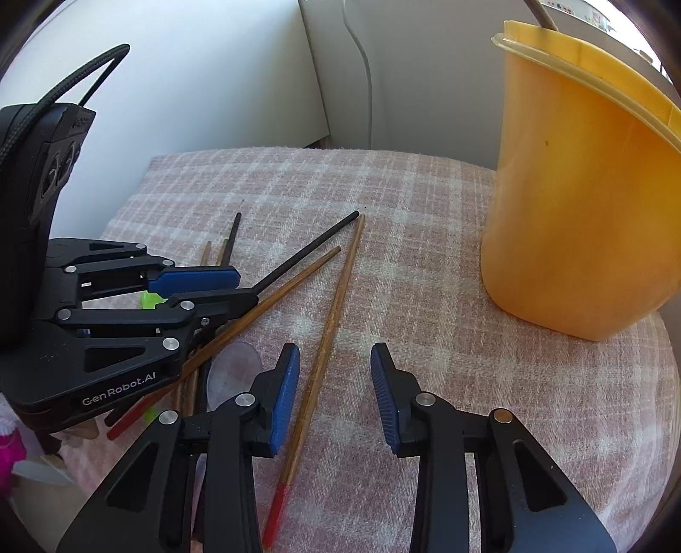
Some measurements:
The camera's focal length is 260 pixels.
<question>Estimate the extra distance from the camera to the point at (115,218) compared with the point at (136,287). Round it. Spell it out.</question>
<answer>Six inches</answer>
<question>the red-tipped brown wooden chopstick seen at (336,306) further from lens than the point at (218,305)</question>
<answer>Yep</answer>
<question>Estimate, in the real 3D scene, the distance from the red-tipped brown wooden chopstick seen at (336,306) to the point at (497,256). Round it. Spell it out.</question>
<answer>Four inches</answer>
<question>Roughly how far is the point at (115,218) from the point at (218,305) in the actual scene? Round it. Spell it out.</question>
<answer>Twelve inches</answer>
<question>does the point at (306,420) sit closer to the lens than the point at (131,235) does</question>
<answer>Yep</answer>
